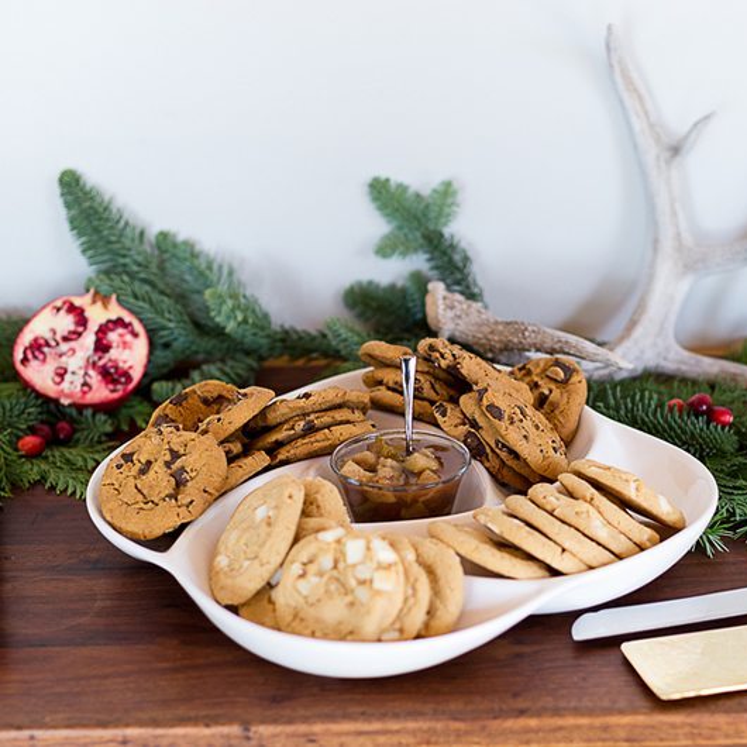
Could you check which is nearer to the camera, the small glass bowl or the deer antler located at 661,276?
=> small glass bowl
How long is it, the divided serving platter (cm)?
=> 31.8
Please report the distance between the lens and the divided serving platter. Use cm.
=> 90.4
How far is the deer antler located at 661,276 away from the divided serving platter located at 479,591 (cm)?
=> 38.1
